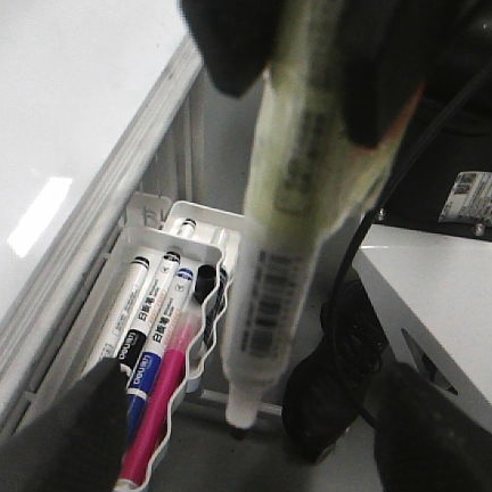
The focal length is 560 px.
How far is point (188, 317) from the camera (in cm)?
41.4
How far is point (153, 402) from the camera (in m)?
0.365
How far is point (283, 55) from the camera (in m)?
0.085
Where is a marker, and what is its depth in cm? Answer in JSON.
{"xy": [138, 456], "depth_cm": 34.1}
